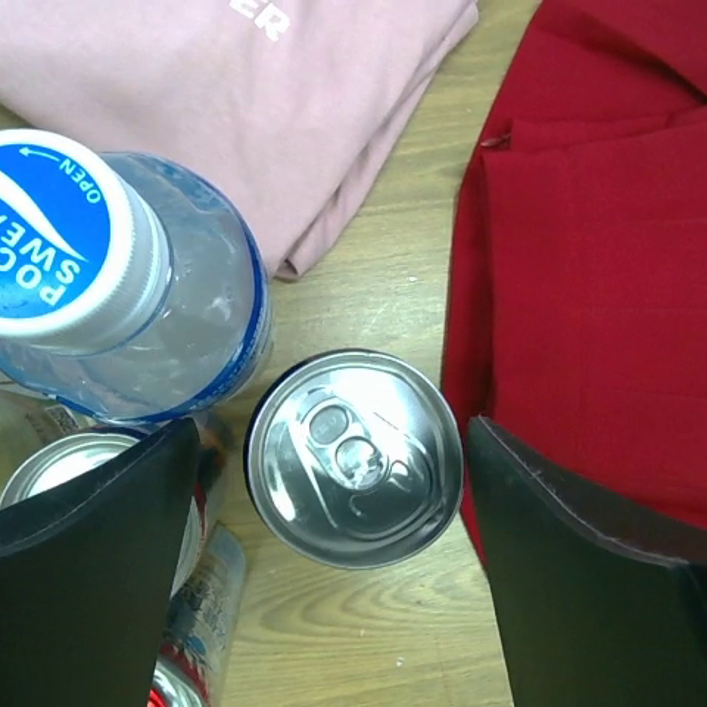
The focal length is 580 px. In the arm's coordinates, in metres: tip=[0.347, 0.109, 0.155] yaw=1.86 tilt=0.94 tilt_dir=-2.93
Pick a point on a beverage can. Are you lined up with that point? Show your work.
Beverage can: pixel (352, 458)
Going straight down, the gripper lands at: (329, 433)
Gap right in the image ≈ 0.005 m
Gap up in the image ≈ -0.006 m
Image right, in the arm's axes = (cos(yaw), sin(yaw)) = (cos(1.86), sin(1.86)) = (-0.285, 0.958)
Image up, in the arm's axes = (-sin(yaw), cos(yaw)) = (-0.958, -0.285)
Move = gap right * image right + gap up * image up = 0.005 * (-0.285, 0.958) + (-0.006) * (-0.958, -0.285) = (0.004, 0.006) m
New position = tip + move = (0.347, 0.109) + (0.004, 0.006) = (0.351, 0.115) m
Distance to move = sqrt(0.004^2 + 0.006^2) = 0.007 m
Lined up (within 0.02 m)? 0.007 < 0.02, so yes
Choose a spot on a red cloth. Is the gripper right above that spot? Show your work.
Red cloth: pixel (659, 251)
Going straight down, the gripper lands at: (329, 433)
Gap right in the image ≈ 0.164 m
Gap up in the image ≈ 0.077 m
Image right, in the arm's axes = (cos(yaw), sin(yaw)) = (cos(1.86), sin(1.86)) = (-0.285, 0.958)
Image up, in the arm's axes = (-sin(yaw), cos(yaw)) = (-0.958, -0.285)
Move = gap right * image right + gap up * image up = 0.164 * (-0.285, 0.958) + 0.077 * (-0.958, -0.285) = (-0.121, 0.135) m
New position = tip + move = (0.347, 0.109) + (-0.121, 0.135) = (0.226, 0.244) m
Distance to move = sqrt((-0.121)^2 + 0.135^2) = 0.181 m
Lined up (within 0.02 m)? 0.181 >= 0.02, so no
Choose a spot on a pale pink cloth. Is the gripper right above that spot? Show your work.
Pale pink cloth: pixel (218, 89)
Going straight down, the gripper lands at: (329, 433)
Gap right in the image ≈ -0.044 m
Gap up in the image ≈ 0.152 m
Image right, in the arm's axes = (cos(yaw), sin(yaw)) = (cos(1.86), sin(1.86)) = (-0.285, 0.958)
Image up, in the arm's axes = (-sin(yaw), cos(yaw)) = (-0.958, -0.285)
Move = gap right * image right + gap up * image up = -0.044 * (-0.285, 0.958) + 0.152 * (-0.958, -0.285) = (-0.133, -0.085) m
New position = tip + move = (0.347, 0.109) + (-0.133, -0.085) = (0.214, 0.024) m
Distance to move = sqrt((-0.133)^2 + (-0.085)^2) = 0.158 m
Lined up (within 0.02 m)? 0.158 >= 0.02, so no
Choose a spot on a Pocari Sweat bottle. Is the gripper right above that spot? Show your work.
Pocari Sweat bottle: pixel (27, 243)
Going straight down, the gripper lands at: (329, 433)
Gap right in the image ≈ -0.045 m
Gap up in the image ≈ 0.031 m
Image right, in the arm's axes = (cos(yaw), sin(yaw)) = (cos(1.86), sin(1.86)) = (-0.285, 0.958)
Image up, in the arm's axes = (-sin(yaw), cos(yaw)) = (-0.958, -0.285)
Move = gap right * image right + gap up * image up = -0.045 * (-0.285, 0.958) + 0.031 * (-0.958, -0.285) = (-0.017, -0.052) m
New position = tip + move = (0.347, 0.109) + (-0.017, -0.052) = (0.330, 0.057) m
Distance to move = sqrt((-0.017)^2 + (-0.052)^2) = 0.055 m
Lined up (within 0.02 m)? 0.055 >= 0.02, so no
